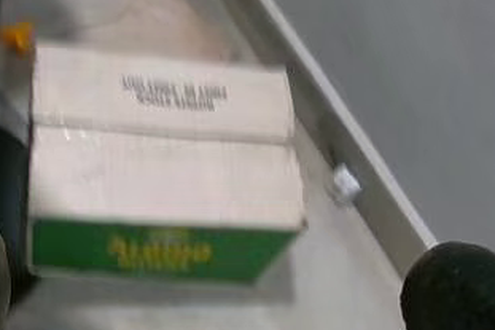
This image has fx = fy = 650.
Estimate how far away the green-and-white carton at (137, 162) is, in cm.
63.5
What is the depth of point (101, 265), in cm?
71.0
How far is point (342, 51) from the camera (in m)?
0.739
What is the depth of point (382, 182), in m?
0.756
